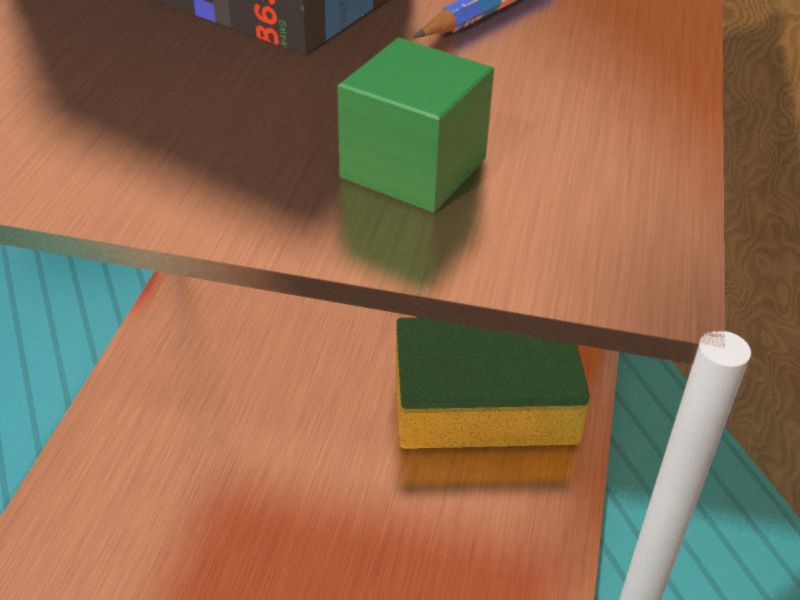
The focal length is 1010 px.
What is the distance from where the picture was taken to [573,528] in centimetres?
46.4

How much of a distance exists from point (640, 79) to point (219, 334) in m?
0.315

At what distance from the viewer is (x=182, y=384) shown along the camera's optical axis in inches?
20.63

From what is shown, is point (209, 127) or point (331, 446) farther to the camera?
point (331, 446)

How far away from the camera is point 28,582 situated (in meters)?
0.437

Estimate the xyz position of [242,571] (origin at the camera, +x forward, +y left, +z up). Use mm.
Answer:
(444, 69, -119)

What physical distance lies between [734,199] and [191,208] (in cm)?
45.3

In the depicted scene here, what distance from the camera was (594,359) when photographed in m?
0.543

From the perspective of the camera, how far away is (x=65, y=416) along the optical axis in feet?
1.662

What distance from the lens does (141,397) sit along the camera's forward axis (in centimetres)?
51.7

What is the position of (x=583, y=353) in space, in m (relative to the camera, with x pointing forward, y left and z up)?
(0.546, -0.099, -0.029)

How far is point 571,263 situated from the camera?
237 mm

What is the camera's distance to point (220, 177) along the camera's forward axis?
0.851 feet

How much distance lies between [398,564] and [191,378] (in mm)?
154

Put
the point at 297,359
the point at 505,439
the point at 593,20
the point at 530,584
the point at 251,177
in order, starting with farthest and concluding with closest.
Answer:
1. the point at 297,359
2. the point at 505,439
3. the point at 530,584
4. the point at 593,20
5. the point at 251,177

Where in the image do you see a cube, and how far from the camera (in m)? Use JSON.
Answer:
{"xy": [414, 122], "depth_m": 0.235}

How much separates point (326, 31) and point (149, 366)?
27.5 centimetres

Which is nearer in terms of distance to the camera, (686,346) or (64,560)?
(686,346)
